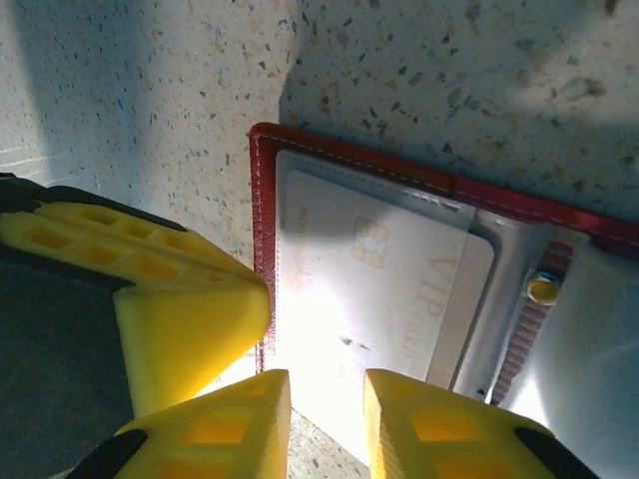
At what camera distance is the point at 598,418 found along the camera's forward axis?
0.237 ft

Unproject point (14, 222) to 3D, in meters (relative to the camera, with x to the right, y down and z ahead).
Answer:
(-0.068, -0.005, 0.086)

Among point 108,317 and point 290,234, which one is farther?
point 290,234

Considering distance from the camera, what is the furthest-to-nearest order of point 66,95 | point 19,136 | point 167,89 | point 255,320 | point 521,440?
1. point 19,136
2. point 66,95
3. point 167,89
4. point 255,320
5. point 521,440

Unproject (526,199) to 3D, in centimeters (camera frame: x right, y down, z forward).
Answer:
(3.8, -0.8, 7.1)

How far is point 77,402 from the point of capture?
0.263 ft

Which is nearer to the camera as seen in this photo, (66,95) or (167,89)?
(167,89)

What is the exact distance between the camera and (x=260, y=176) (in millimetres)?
115

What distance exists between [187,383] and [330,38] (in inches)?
3.35

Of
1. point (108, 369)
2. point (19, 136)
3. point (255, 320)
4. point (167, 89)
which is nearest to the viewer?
point (108, 369)

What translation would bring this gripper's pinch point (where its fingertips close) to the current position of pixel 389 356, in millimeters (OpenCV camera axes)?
(17, -5, 9)

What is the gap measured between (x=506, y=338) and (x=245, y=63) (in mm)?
96

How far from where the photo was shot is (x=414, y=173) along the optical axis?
8.3cm

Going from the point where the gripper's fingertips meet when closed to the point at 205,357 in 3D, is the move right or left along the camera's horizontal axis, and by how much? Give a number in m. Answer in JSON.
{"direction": "left", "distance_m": 0.029}

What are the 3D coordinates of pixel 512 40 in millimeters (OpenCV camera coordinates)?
(32, -34, 65)

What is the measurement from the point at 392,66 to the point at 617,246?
5.3cm

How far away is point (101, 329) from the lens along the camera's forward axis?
7.7 cm

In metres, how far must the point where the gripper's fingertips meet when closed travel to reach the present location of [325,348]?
0.026

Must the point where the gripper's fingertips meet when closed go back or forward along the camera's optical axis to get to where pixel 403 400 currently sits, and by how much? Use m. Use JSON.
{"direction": "back", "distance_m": 0.020}

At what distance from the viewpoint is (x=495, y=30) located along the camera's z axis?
0.066 m

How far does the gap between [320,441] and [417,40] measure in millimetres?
147

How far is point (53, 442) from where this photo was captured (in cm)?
8.2

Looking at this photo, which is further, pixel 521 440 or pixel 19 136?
pixel 19 136

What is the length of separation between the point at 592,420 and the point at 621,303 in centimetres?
2.5

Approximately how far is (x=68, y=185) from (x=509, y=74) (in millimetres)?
275

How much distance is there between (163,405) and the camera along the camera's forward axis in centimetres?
8.5

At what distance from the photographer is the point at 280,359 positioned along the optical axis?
14.0 cm
